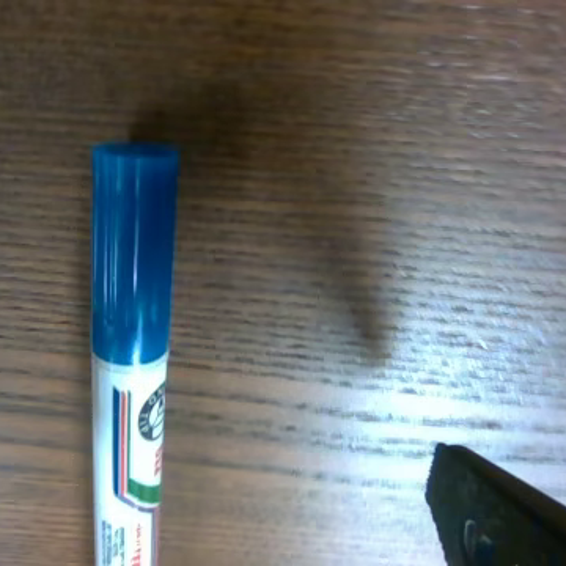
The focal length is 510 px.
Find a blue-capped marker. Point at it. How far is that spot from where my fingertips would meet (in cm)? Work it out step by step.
Where the fingertips would meet: at (209, 468), depth: about 9.5 cm
Blue-capped marker: at (132, 165), depth: about 8.0 cm
Forward = object depth - fingertip depth = 8.0 - 9.5 = -1.5 cm
Right of the fingertips: about -1.2 cm
Down from the fingertips: about -5.3 cm
Total distance = sqrt(forward^2 + right^2 + down^2) = sqrt((-1.5)^2 + (-1.2)^2 + (-5.3)^2) = 5.6 cm
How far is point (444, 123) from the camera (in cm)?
9.0
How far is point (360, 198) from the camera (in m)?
0.096
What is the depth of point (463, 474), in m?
0.084
